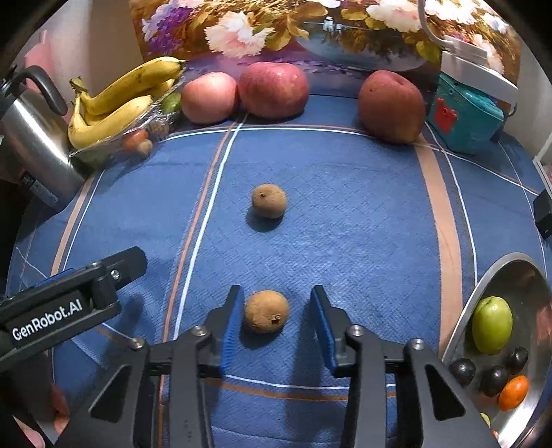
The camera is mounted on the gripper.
(1) Would the point at [185, 271] be farther from the viewpoint than the point at [306, 119]?
Solution: no
(2) the point at [197, 288] or the point at [251, 134] nearer to camera
Tell me briefly.
Solution: the point at [197, 288]
(3) Estimate depth: the point at [292, 82]. Tell me briefly.
Solution: 17.2 cm from the camera.
(4) Which is further into the scene, the point at [222, 273] or the point at [108, 179]? Answer in a sentence.
Solution: It's the point at [108, 179].
(5) Quick check: how far is the point at [108, 179] from the point at [197, 288]? Answer in a sentence.
Solution: It's about 22.0 cm.
